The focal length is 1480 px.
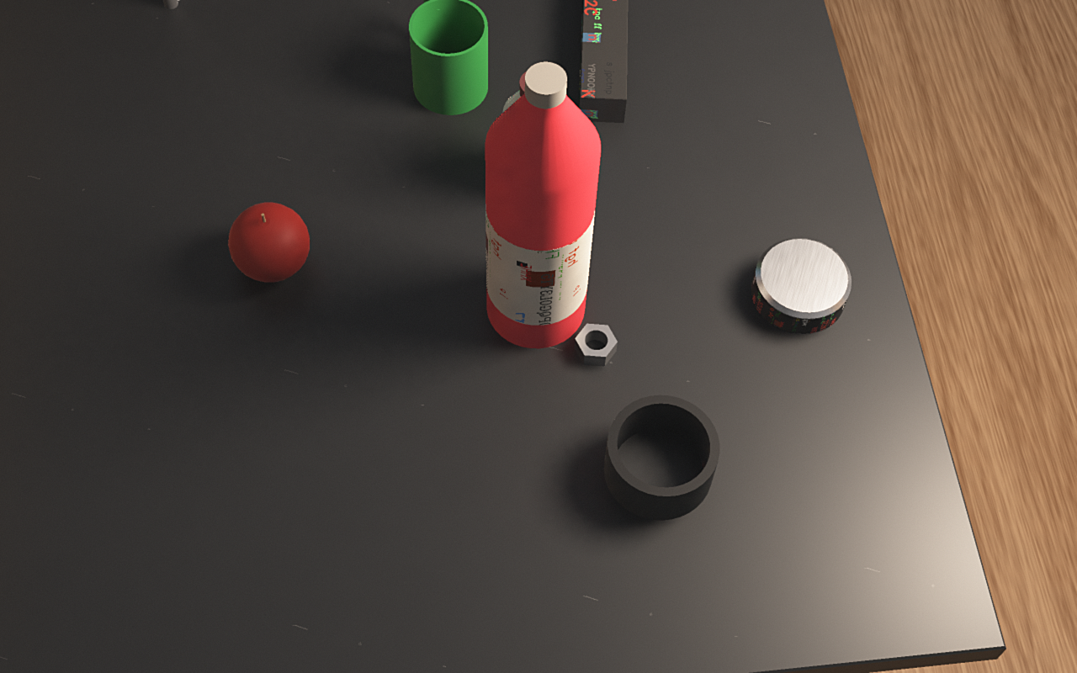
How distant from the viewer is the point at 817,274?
1.309 m

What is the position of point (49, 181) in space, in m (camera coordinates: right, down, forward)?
(-0.456, -0.145, 1.382)

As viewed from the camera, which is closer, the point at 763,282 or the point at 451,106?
the point at 763,282

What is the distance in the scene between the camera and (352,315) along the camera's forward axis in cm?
131.6

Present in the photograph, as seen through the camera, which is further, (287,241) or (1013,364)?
(1013,364)

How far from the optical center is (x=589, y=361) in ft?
4.234

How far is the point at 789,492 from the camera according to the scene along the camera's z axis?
124.0 centimetres

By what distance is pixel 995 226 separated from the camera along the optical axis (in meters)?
2.335

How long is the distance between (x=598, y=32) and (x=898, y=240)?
1020 millimetres

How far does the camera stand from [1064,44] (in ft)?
8.306

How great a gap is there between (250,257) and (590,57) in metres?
0.387

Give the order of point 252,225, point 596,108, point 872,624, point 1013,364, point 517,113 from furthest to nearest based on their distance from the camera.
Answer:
point 1013,364
point 596,108
point 252,225
point 872,624
point 517,113

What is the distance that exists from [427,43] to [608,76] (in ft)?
0.590

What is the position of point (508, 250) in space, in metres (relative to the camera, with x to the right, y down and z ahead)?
(-0.024, -0.069, 1.183)

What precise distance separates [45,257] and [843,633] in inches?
30.34

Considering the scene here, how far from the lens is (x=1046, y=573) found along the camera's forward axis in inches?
80.40

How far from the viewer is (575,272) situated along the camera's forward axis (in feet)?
3.997
